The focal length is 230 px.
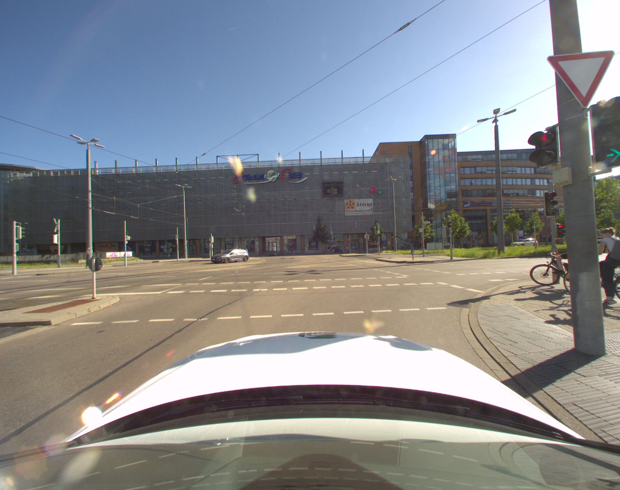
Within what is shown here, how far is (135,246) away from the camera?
59.4 m

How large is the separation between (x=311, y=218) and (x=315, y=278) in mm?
48128

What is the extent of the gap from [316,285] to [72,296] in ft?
26.1

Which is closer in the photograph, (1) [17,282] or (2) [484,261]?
(1) [17,282]

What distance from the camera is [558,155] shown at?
329 centimetres

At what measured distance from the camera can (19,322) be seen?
4.58 meters

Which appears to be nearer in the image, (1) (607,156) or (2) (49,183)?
(1) (607,156)

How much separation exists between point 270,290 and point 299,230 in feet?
165

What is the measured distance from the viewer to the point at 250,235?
5832cm

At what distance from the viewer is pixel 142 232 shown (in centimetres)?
5914

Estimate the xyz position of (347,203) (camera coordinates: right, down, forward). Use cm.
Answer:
(818, -997, 5759)

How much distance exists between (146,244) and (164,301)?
65.8 meters

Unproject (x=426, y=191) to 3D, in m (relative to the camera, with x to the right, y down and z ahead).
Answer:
(30.44, -14.03, 62.84)

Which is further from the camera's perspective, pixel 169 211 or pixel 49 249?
pixel 49 249

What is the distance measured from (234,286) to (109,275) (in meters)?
10.7

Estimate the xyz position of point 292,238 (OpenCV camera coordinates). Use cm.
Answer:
(-544, -115, 5846)

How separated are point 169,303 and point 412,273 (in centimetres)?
1014

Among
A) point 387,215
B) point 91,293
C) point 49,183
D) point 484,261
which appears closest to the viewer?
point 91,293

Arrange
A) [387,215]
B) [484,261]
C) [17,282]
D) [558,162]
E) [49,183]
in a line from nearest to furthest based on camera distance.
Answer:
[558,162] → [17,282] → [484,261] → [387,215] → [49,183]

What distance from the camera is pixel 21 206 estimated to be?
61633 millimetres

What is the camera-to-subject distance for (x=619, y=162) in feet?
9.28

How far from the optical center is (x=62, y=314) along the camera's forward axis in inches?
195

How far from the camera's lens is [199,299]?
21.9 feet
